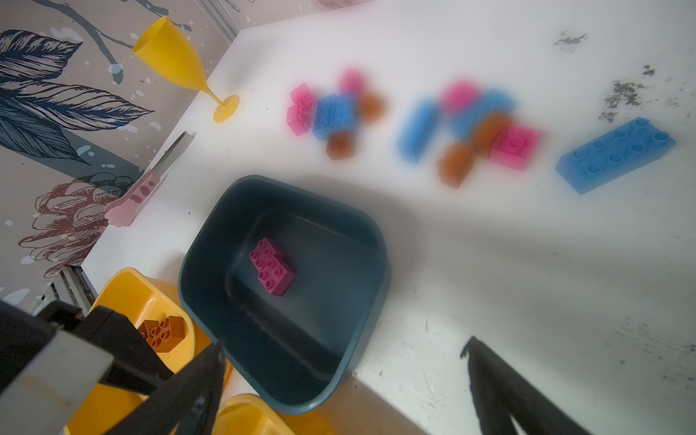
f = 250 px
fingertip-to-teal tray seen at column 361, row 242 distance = 18.6 cm
